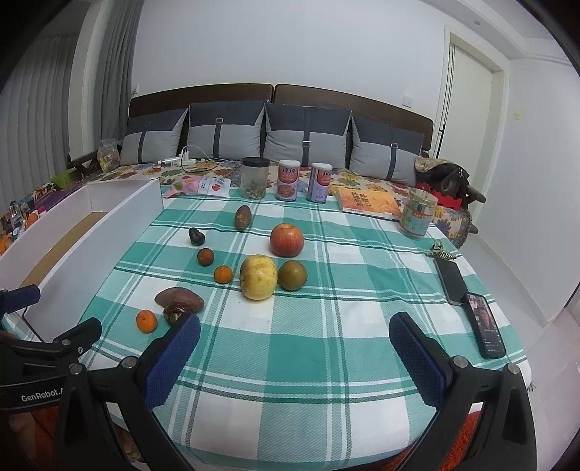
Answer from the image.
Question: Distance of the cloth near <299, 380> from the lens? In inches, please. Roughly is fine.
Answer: Roughly 9 inches

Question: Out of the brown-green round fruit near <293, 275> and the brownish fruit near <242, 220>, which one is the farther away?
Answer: The brownish fruit

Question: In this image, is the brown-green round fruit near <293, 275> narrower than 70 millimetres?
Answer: Yes

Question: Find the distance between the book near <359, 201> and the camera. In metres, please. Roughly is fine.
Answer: Roughly 0.68 metres

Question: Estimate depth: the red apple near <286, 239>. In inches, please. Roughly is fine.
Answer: Roughly 17 inches

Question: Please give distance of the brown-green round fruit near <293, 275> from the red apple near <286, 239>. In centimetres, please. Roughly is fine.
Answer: Roughly 9 centimetres

